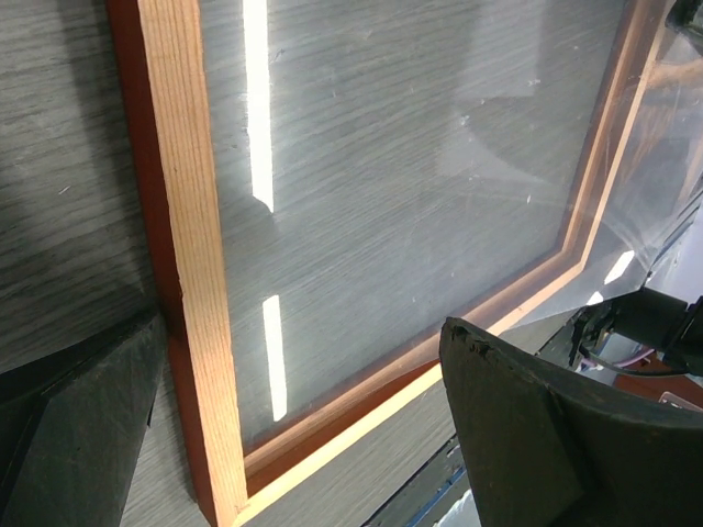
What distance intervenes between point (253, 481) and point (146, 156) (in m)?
0.147

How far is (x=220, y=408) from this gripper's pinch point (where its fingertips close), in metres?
0.045

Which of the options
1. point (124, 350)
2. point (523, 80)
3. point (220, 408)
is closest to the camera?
point (124, 350)

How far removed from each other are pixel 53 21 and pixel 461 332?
0.403 feet

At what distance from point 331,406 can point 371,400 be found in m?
0.028

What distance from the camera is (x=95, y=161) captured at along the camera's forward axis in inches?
4.55

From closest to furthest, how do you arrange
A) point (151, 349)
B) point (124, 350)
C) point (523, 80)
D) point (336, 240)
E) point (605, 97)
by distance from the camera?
point (124, 350), point (151, 349), point (336, 240), point (523, 80), point (605, 97)

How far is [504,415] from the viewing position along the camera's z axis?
0.102 meters

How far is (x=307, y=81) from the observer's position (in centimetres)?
15.3

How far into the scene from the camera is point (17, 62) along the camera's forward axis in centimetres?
9.6

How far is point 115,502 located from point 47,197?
0.252ft

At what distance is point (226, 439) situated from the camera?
0.169 metres

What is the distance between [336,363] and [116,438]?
127 mm

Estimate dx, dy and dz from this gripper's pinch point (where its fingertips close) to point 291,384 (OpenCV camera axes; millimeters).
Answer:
(-9, 35, 58)

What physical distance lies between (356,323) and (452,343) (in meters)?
0.093

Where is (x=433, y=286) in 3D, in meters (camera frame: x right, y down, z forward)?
(0.044, 0.012, 0.265)

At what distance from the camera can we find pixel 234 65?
0.436ft

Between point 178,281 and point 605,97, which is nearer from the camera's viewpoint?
point 178,281

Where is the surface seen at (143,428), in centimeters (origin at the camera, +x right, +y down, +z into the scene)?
(-5.9, 4.7, 12.8)

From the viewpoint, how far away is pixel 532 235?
333 millimetres

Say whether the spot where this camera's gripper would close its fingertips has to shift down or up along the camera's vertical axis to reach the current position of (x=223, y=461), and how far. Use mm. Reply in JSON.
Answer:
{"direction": "down", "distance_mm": 55}

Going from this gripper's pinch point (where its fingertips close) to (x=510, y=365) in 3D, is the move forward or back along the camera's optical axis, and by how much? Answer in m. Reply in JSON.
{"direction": "back", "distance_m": 0.047}

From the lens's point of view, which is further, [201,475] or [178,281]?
[201,475]

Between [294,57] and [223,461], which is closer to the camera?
[294,57]

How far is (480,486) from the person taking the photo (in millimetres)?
116

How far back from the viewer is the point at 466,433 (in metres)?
0.125

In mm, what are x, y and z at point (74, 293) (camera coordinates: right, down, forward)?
(-77, 8, 124)
